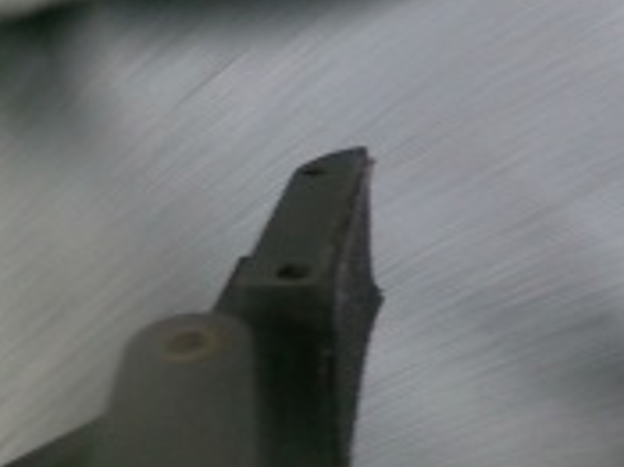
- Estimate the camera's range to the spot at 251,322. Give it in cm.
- 7.4 centimetres.
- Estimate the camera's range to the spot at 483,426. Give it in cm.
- 15.0 centimetres.
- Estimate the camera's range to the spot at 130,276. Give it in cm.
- 19.8 centimetres.
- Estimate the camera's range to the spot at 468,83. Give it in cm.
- 18.8 centimetres.
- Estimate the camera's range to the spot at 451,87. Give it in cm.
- 18.9 centimetres.
